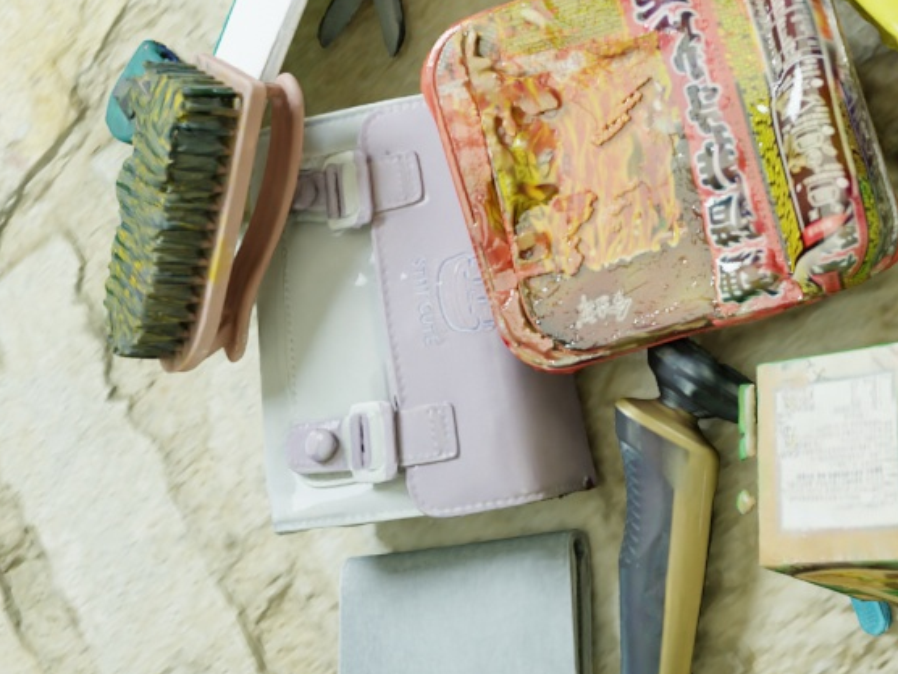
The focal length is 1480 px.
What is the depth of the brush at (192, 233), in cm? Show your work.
Edges: (206, 55), (198, 364)
Actual size across the view ≈ 14.0 cm
Size in the image = √((206 - 198)² + (364 - 55)²) = 309 px
Distance from the camera = focal length · actual size / size in the image = 1480 · 14.0 / 309 = 67.1 cm
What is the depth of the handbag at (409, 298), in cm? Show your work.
Edges: (417, 96), (417, 517)
Actual size across the view ≈ 20.2 cm
Size in the image = 517 - 96 = 421 px
Distance from the camera = focal length · actual size / size in the image = 1480 · 20.2 / 421 = 71.0 cm
